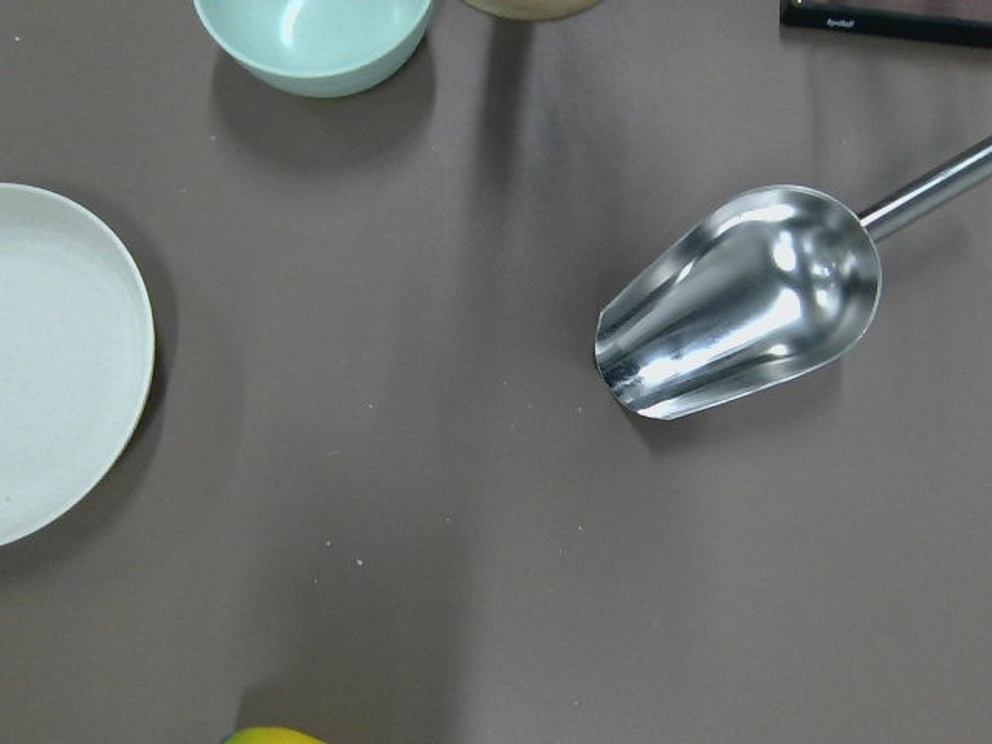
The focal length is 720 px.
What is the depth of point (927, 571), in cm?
37.4
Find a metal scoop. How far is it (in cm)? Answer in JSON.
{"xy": [769, 287], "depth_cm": 37.6}
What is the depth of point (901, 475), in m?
0.384
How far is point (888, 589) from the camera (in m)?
0.372
